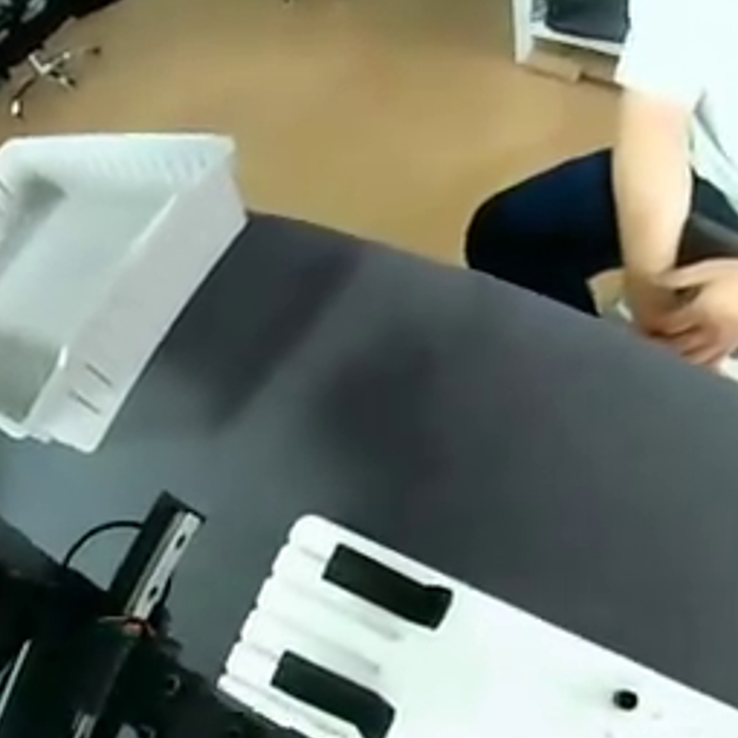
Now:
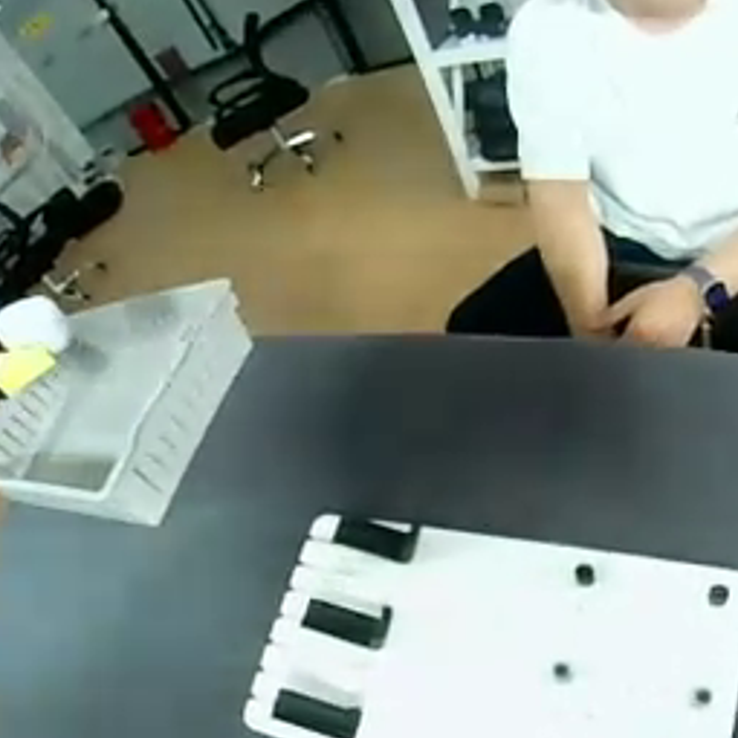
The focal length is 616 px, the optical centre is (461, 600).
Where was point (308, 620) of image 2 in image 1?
[281, 680]
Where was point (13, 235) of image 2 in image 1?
[7, 11]
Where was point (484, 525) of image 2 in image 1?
[514, 593]
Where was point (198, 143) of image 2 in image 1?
out of view
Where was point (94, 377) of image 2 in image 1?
[43, 225]
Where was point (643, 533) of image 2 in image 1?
[692, 657]
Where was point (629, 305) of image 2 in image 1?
[702, 274]
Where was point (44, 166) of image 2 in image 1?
out of view
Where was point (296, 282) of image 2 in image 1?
[302, 104]
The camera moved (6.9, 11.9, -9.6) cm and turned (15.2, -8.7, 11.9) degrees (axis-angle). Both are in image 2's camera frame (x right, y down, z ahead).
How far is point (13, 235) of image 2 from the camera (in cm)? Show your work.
Same point in image 1: (7, 11)
Lens distortion: too large to triangulate
Depth by eye ≈ 219.7 cm
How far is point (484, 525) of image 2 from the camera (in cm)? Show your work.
Same point in image 1: (514, 593)
Lens distortion: small
Without the rotation = (514, 593) rotated by (-15.2, 8.7, -11.9) degrees = (628, 739)
Disparity in y = 739 - 525 = 214 px
Pixels from centre = 739 - 600 = 139 px
Depth = (focal length · move down - pixels from centre · move ahead) / disparity = (616 · 11.9 - 139 · (-9.6)) / 214 = (7330.4 - (-1334.4)) / 214 = 8664.8 / 214 = 40.5 cm
